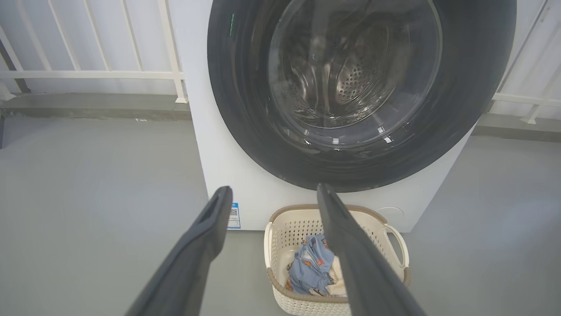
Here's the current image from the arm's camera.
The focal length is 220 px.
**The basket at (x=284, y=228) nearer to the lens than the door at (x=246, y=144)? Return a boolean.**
false

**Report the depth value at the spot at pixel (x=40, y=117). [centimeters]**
Maybe 116.8 cm.

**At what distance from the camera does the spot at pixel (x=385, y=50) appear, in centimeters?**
Approximately 38.6 cm.

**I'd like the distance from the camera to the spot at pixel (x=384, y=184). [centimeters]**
The depth is 44.9 cm.

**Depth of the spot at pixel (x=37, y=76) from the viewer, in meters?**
It's roughly 1.043 m from the lens.

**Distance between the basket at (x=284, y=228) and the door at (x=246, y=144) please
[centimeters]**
That's roughly 26.1 cm.

